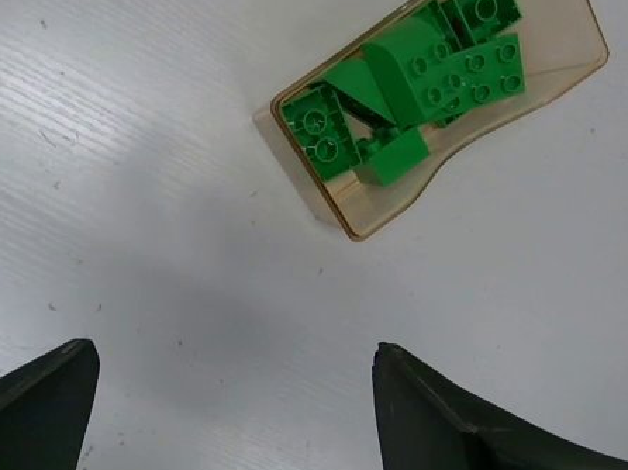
Operator: How far must you still advance to be level with the smaller lime brick @ <390, 161>? A rough figure will do.
Robot: 6 inches
Operator: Measure the sideways offset of the smaller lime brick @ <390, 161> from the jaws. A rough figure will do.
Robot: 3 inches right
Operator: How far do the arm's fingertips sit from the tan container @ <562, 41>? A rough figure will do.
Robot: 11 inches
